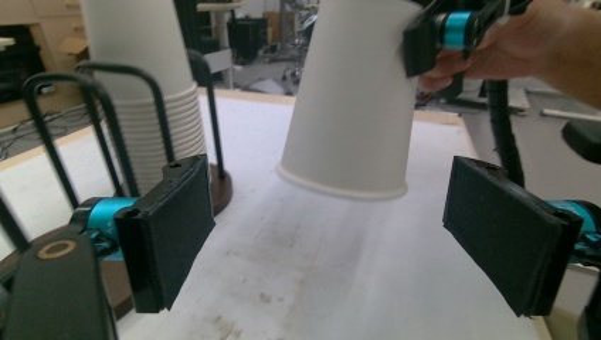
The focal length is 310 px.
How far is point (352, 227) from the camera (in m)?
0.26
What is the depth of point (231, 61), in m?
2.59
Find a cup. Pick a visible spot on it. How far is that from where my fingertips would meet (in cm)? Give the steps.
Where the fingertips would meet: at (326, 190), depth ≈ 11.4 cm
Cup: at (350, 99), depth ≈ 14.2 cm
Forward = object depth - fingertip depth = 14.2 - 11.4 = 2.8 cm
Right of the fingertips ≈ 1.4 cm
Down from the fingertips ≈ -4.0 cm
Total distance = sqrt(forward^2 + right^2 + down^2) = sqrt(2.8^2 + 1.4^2 + (-4.0)^2) = 5.1 cm
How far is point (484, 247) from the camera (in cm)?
8.4
